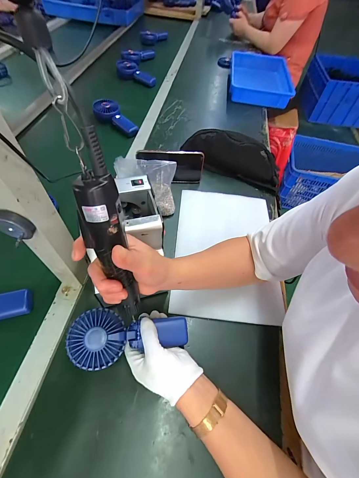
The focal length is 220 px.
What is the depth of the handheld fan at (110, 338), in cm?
35.2
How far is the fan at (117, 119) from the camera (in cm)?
73.8
